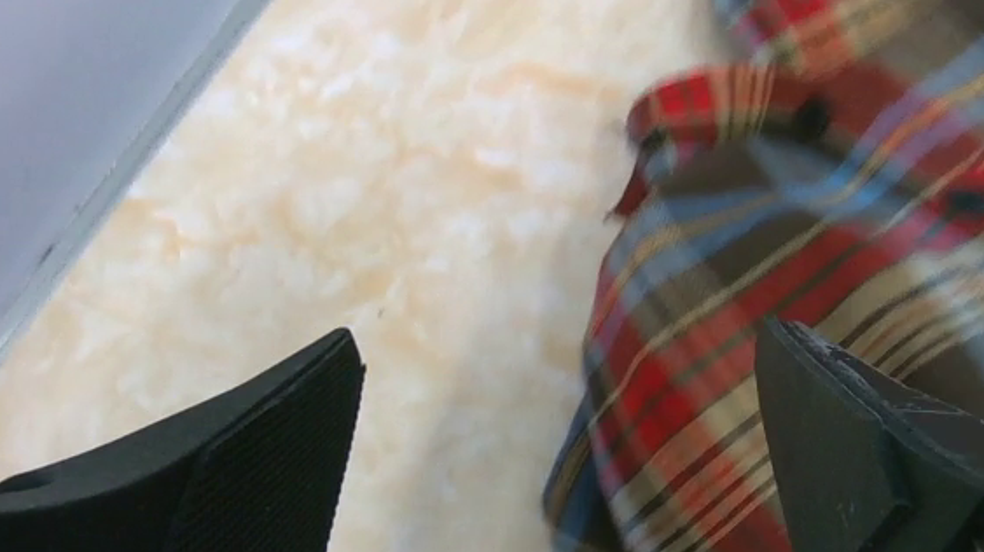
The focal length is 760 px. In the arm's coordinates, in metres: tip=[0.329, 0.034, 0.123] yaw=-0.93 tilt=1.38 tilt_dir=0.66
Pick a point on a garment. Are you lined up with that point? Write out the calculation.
Garment: at (977, 182)
Going straight down, the gripper lands at: (580, 431)
Gap right in the picture ~ 0.107 m
Gap up in the picture ~ 0.057 m
Picture right, in the arm's axes = (cos(yaw), sin(yaw)) = (cos(-0.93), sin(-0.93)) = (0.598, -0.802)
Picture up, in the arm's axes = (-sin(yaw), cos(yaw)) = (0.802, 0.598)
Move = gap right * picture right + gap up * picture up = 0.107 * (0.598, -0.802) + 0.057 * (0.802, 0.598) = (0.110, -0.052) m
Target = tip + move = (0.329, 0.034) + (0.110, -0.052) = (0.439, -0.018) m
Length of the move = sqrt(0.110**2 + (-0.052)**2) = 0.122 m
Lined up (within 0.02 m)? 0.122 >= 0.02, so no
